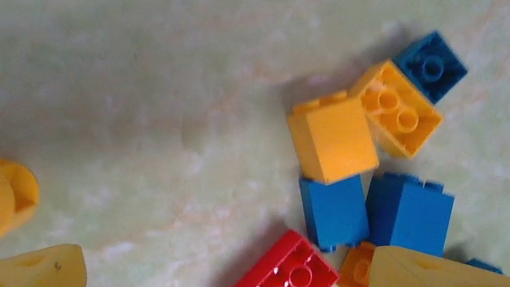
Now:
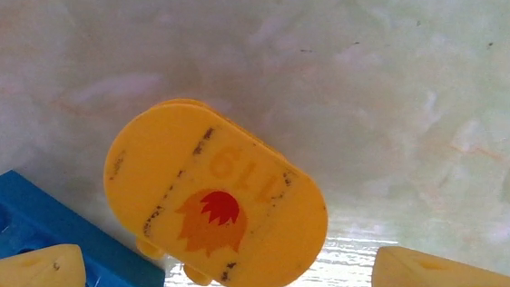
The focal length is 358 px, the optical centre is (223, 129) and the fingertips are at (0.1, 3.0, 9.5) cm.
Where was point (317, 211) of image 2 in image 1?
[3, 184]
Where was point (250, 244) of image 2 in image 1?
out of view
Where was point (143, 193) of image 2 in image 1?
out of view
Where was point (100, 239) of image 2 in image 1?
out of view
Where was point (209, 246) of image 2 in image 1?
out of view
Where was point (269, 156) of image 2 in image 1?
out of view
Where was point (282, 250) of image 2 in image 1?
out of view
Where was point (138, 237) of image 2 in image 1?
out of view
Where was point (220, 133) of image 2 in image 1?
out of view
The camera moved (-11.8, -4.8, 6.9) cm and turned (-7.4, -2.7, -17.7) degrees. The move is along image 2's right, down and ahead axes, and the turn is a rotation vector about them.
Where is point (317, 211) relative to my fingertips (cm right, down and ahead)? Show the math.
In image 1: (3, 184)
Lens distortion: small
With the camera's turn undone = (3, 184) rotated by (7.4, 2.7, 17.7) degrees = (26, 72)
Parallax in x = 26 - 317 = -291 px
Pixels from centre = 26 - 223 = -197 px
Depth = (focal length * move right - pixels from centre * move ahead) / parallax = (358 * (-11.8) - (-197) * 6.9) / (-291) = (-4224.4 - (-1359.3)) / (-291) = -2865.1 / (-291) = 9.8 cm
Right of the camera = (x - centre x) * depth / focal length = (317 - 223) * 9.8 / 358 = 2.6 cm
Down from the camera = (y - centre y) * depth / focal length = (211 - 129) * 9.8 / 358 = 2.2 cm
Offset = (right, down, depth) - fingertips = (2.6, 2.2, 9.8) - (0.1, 3.0, 9.5) = (2.5, -0.8, 0.3) cm
Is that point where the fingertips would close? maybe
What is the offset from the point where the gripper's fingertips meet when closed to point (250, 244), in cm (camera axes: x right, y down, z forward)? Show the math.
In image 1: out of view, so can't triangulate
Depth: about 9.6 cm
Right of the camera = (x - centre x) * depth / focal length = (250 - 223) * 9.6 / 358 = 0.7 cm
Down from the camera = (y - centre y) * depth / focal length = (244 - 129) * 9.6 / 358 = 3.1 cm
Offset = (right, down, depth) - fingertips = (0.7, 3.1, 9.6) - (0.1, 3.0, 9.5) = (0.6, 0.1, 0.1) cm
Is that point where the fingertips would close? yes
